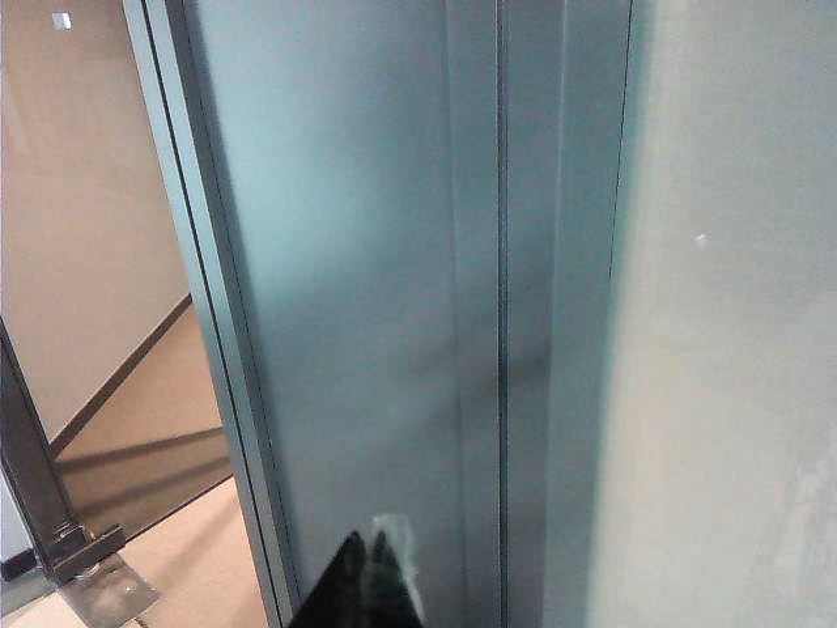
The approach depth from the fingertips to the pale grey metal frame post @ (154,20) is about 35 cm.
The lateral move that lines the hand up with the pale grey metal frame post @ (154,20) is 17 cm to the left.
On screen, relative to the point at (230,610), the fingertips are higher.
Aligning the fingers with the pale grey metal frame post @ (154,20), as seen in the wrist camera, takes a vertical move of 4 cm up.
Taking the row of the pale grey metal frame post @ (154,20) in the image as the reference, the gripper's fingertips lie below it.
